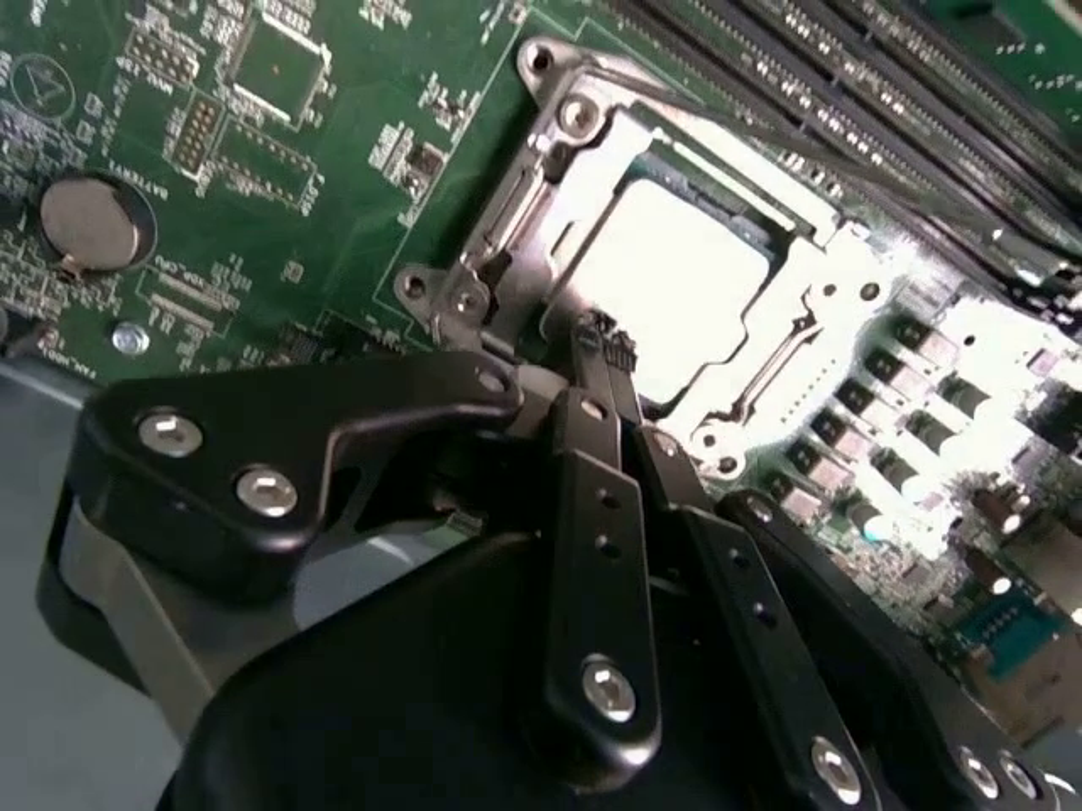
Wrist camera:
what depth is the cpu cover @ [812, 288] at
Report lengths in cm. around 15.6 centimetres
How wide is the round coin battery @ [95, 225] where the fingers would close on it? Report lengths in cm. around 2.4 centimetres
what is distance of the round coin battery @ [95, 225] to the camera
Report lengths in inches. around 5.6 inches
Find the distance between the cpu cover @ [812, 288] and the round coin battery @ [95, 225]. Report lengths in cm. around 16.0 centimetres
